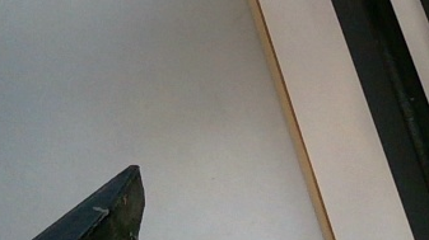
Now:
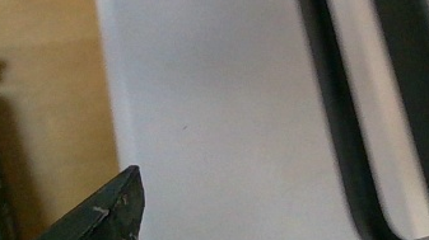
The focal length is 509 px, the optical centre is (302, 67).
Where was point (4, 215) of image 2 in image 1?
out of view
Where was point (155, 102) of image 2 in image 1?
out of view
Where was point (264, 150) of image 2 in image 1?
out of view
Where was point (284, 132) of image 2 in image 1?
hidden
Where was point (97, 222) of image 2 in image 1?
on the gripper
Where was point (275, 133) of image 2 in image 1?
hidden
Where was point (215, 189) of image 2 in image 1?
out of view
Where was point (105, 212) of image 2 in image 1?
on the gripper
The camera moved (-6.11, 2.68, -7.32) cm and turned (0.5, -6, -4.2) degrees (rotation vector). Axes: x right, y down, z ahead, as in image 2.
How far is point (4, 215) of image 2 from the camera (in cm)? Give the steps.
Same point in image 1: out of view, so can't triangulate
Depth ~ 78.8 cm
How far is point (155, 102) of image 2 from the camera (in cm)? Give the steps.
Same point in image 1: out of view, so can't triangulate
Depth ~ 29.8 cm
